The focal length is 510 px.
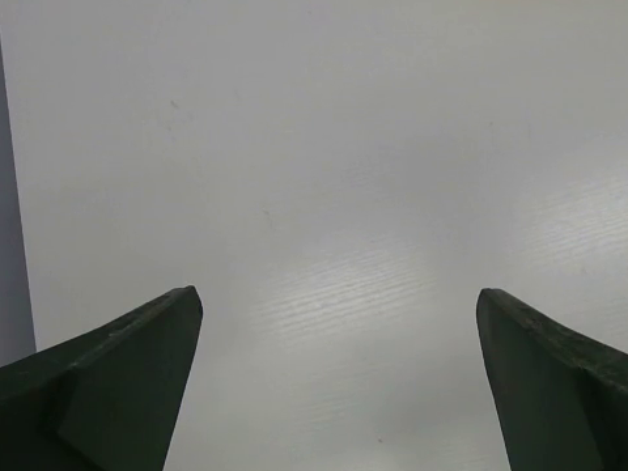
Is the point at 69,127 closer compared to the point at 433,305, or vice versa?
the point at 433,305

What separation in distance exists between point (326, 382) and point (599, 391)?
316 millimetres

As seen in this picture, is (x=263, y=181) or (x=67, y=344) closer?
(x=67, y=344)

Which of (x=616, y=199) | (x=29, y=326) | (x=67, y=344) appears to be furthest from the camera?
(x=29, y=326)

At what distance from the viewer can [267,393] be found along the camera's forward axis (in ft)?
1.257

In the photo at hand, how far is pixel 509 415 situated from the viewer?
0.119 metres

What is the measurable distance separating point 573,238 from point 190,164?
30.5cm

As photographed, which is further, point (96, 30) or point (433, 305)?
point (96, 30)

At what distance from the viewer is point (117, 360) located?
4.08 inches

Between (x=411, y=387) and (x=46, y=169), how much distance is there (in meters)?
0.352

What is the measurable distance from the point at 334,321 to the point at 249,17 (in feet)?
0.880

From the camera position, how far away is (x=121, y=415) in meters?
0.105

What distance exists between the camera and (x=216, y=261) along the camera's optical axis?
0.410 meters

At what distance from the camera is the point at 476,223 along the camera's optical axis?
1.235 feet

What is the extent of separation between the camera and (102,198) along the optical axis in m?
0.439

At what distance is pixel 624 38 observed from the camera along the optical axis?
380 millimetres

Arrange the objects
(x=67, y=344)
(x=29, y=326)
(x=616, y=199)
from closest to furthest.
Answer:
1. (x=67, y=344)
2. (x=616, y=199)
3. (x=29, y=326)

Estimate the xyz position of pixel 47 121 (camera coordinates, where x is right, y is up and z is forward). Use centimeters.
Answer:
(-23.0, 9.9, 46.2)

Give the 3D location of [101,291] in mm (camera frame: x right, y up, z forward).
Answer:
(-169, -45, 423)

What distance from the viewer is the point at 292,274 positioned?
39.6 cm

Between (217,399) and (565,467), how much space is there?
335 millimetres

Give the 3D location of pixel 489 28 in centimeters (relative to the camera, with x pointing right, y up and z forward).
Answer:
(14.2, 16.8, 40.3)

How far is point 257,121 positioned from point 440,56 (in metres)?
0.157
